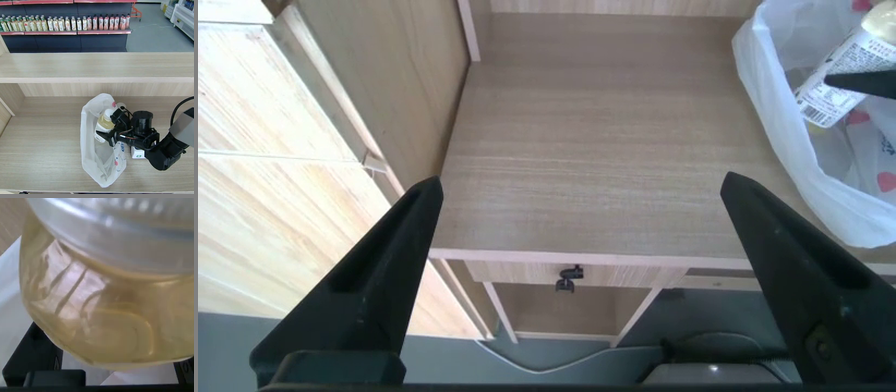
**Question:** Estimate the camera's range to point (279,362).
**Answer:** Approx. 0.067m

**Question:** I want to know how far point (770,274) is from the camera.
**Answer:** Approx. 0.103m

**Question:** What is the depth value of point (586,343)?
**Answer:** Approx. 1.059m

**Question:** Tell me the distance from the viewpoint to point (599,147).
**Answer:** Approx. 0.491m

**Question:** What's the camera depth reading for point (539,359)?
**Answer:** Approx. 1.036m

**Question:** Depth-wise, point (433,353) or point (502,133): which comes first?
**Answer:** Point (502,133)

